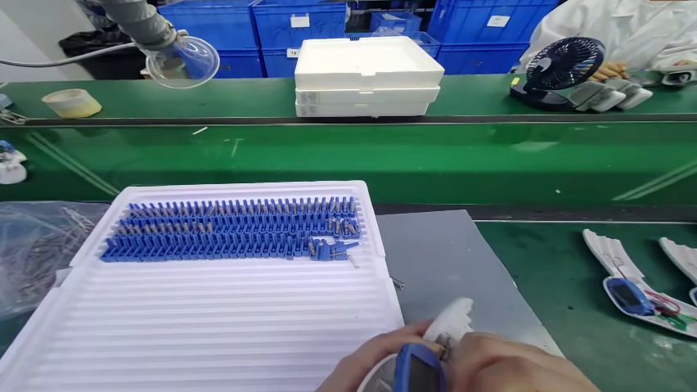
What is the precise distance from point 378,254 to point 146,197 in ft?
1.16

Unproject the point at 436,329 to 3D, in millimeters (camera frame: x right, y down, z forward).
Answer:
(63, 132, 226)

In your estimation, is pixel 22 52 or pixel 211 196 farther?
pixel 22 52

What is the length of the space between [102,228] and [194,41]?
0.58 metres

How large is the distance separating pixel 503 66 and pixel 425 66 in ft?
5.74

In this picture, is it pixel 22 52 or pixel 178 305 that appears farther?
pixel 22 52

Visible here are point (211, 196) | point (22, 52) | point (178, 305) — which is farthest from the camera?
point (22, 52)

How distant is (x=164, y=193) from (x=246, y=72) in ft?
5.66

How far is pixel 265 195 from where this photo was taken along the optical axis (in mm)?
374

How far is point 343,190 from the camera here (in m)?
0.40

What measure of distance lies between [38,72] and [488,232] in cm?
265.9

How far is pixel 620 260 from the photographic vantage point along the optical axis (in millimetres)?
412

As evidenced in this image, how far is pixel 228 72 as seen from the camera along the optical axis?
5.024ft

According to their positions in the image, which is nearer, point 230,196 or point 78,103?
point 230,196

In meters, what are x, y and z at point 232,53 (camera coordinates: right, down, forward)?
(-0.749, -1.225, 1.404)

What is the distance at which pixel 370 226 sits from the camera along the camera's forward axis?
36.1 cm

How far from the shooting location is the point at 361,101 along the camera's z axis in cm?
58.4

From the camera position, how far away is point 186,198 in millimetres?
358

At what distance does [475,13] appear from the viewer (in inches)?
54.81

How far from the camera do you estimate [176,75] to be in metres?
1.39

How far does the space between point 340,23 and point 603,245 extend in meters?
1.77

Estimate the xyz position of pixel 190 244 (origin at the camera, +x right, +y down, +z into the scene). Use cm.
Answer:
(-21.2, 8.7, 32.9)

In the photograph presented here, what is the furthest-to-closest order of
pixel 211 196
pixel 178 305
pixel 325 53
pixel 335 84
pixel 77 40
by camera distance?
pixel 77 40
pixel 325 53
pixel 335 84
pixel 211 196
pixel 178 305
